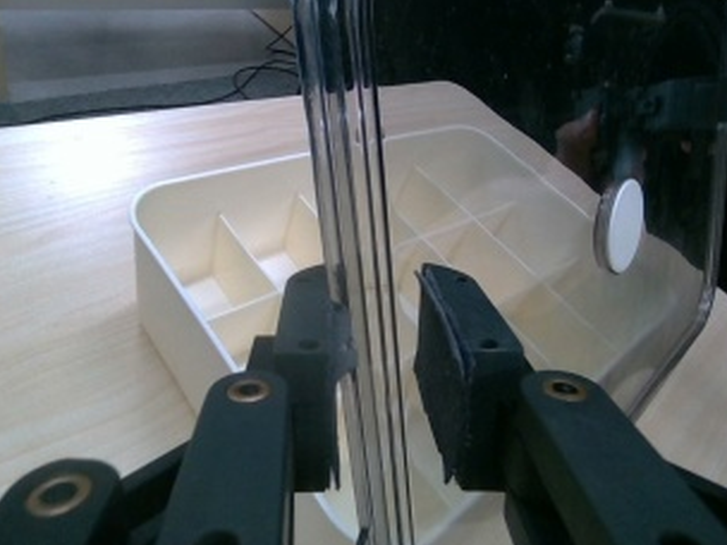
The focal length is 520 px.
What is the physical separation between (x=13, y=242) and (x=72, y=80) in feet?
4.49

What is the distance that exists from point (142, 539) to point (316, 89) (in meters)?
0.06

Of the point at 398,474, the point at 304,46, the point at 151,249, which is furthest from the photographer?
the point at 151,249

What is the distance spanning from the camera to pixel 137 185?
35.4 centimetres

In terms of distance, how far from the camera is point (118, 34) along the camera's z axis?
5.228 ft

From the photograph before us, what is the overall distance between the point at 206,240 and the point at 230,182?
3.9cm

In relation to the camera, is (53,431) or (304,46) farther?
(53,431)

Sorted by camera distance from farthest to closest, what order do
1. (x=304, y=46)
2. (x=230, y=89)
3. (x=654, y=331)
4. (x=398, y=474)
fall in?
(x=230, y=89) → (x=654, y=331) → (x=398, y=474) → (x=304, y=46)

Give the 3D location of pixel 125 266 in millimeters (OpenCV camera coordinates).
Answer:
(-144, -4, 304)

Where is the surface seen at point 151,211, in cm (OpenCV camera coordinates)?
(-10.6, -3.1, 25.3)

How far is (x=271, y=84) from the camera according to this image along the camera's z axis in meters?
1.76

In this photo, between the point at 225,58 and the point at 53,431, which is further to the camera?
the point at 225,58

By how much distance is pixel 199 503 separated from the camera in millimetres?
52

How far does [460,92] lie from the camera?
15.2cm

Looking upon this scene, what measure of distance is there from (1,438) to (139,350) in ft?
0.24

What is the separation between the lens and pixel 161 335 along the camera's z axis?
0.846ft

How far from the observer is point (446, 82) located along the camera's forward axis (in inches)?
5.59

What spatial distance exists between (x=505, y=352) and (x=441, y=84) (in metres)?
0.09

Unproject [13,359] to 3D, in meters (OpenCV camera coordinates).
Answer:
(-0.173, 0.043, 0.244)

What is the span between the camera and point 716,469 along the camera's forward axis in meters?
0.37

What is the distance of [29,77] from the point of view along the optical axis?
133.1 centimetres

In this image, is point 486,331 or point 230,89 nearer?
point 486,331

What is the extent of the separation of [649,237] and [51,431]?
0.993 ft
